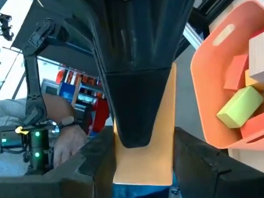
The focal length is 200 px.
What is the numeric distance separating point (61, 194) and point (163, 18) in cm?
6.2

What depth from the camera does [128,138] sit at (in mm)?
93

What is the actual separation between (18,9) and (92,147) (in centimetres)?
482.6

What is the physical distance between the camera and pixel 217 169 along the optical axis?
6.2cm

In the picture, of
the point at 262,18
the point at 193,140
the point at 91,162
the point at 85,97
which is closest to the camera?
the point at 91,162

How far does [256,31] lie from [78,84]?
2798 millimetres

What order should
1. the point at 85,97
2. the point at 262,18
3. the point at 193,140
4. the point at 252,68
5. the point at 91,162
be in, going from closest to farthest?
the point at 91,162, the point at 193,140, the point at 252,68, the point at 262,18, the point at 85,97

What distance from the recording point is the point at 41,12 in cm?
211.6

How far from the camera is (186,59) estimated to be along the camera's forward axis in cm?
61.5

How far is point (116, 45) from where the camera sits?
75 millimetres

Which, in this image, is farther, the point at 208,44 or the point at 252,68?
the point at 208,44

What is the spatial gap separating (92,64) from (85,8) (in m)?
2.064

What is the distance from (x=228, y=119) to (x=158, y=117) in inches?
9.53

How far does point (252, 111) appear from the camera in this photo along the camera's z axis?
29.9 cm

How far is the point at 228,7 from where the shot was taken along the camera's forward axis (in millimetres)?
469

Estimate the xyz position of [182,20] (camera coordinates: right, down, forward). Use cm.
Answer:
(1.8, -2.8, 7.2)

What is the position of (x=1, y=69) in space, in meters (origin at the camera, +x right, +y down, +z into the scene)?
(-3.071, -0.688, 4.548)

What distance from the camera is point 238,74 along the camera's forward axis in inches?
13.39

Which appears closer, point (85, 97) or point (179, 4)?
point (179, 4)

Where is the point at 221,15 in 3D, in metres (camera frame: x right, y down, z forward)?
(0.212, -0.198, 0.483)

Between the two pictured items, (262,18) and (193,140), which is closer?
(193,140)

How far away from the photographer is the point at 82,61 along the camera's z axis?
204.4 centimetres
